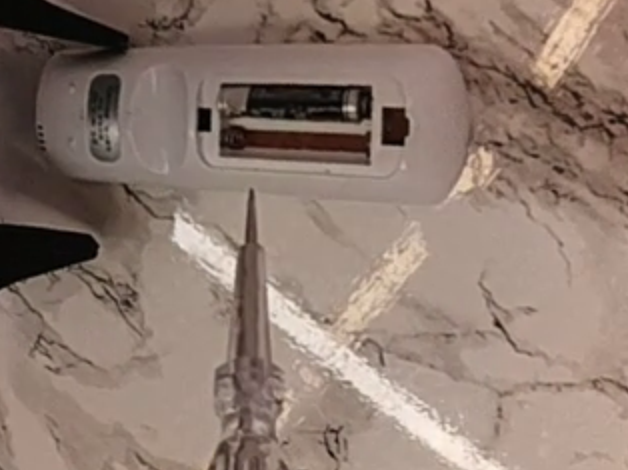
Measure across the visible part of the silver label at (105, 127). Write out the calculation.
Physical size ≈ 2.7 cm
Edge pixels: (105, 75), (105, 161)
Size in the image = 161 − 75 = 86 px
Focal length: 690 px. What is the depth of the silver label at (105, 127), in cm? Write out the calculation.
Distance = focal length × physical size ÷ size in the image = 690 × 2.7 ÷ 86 = 21.7 cm
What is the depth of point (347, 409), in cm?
21.4
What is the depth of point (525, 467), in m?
0.192
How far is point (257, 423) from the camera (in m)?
0.101
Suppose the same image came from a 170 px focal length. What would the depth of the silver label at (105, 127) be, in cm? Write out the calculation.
Distance = focal length × physical size ÷ size in the image = 170 × 2.7 ÷ 86 = 5.3 cm
